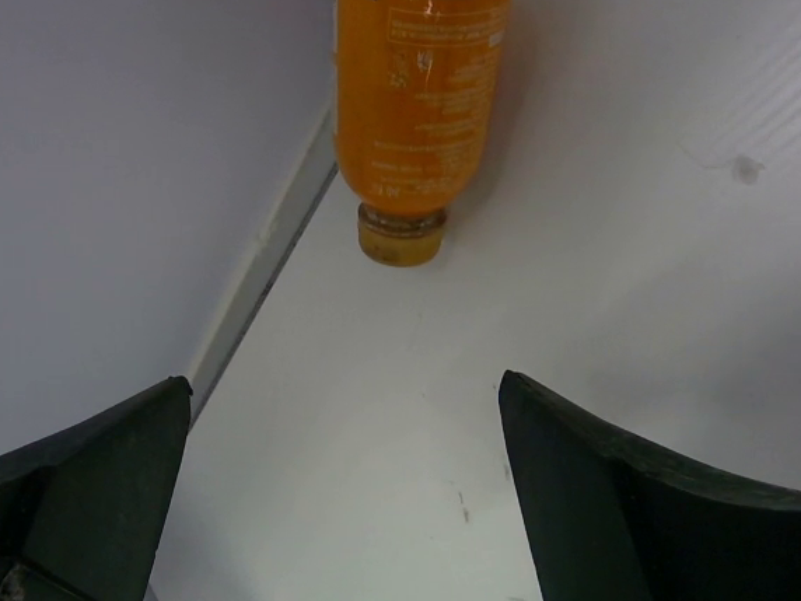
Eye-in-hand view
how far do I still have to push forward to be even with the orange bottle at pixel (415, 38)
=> Something like 4.1 inches.
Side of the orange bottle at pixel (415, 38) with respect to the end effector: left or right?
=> right
